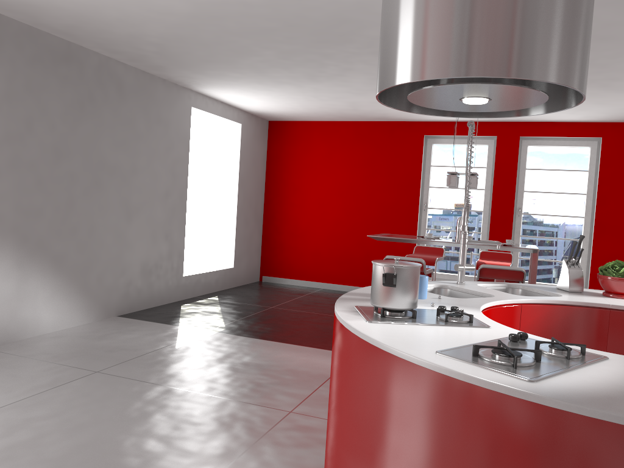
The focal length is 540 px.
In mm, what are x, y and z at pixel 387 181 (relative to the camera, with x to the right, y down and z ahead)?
(1129, -784, 8039)

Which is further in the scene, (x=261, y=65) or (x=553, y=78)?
(x=261, y=65)

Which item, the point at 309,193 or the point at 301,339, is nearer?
the point at 301,339

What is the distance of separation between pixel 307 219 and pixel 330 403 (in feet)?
21.2

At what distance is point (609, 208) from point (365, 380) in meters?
6.53

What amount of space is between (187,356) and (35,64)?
8.92 feet

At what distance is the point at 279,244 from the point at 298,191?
0.91m

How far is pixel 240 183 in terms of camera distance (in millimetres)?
7966

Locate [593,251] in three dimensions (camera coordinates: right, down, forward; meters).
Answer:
(3.71, 0.23, 7.11)

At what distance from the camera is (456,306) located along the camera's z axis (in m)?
2.36

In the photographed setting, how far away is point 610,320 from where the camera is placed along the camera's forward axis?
8.88 feet

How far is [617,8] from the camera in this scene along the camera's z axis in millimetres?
3318

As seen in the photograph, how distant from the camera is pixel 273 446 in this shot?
2853 millimetres

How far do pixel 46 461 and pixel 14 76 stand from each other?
3.12 meters

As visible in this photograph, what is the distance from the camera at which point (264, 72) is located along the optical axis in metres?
5.48

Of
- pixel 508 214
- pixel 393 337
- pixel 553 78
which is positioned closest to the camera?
pixel 553 78

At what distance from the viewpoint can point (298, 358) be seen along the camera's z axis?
4529mm

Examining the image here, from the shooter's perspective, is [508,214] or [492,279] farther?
[508,214]

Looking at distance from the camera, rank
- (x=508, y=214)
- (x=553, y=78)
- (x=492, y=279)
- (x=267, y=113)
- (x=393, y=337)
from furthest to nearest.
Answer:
(x=267, y=113)
(x=508, y=214)
(x=492, y=279)
(x=393, y=337)
(x=553, y=78)

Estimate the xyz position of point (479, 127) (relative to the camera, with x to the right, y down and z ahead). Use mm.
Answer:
(2351, -1489, 7567)

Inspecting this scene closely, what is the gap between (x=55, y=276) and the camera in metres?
4.85

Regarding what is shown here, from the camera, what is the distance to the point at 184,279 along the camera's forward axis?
6792mm

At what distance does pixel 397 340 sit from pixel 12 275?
3.87 metres
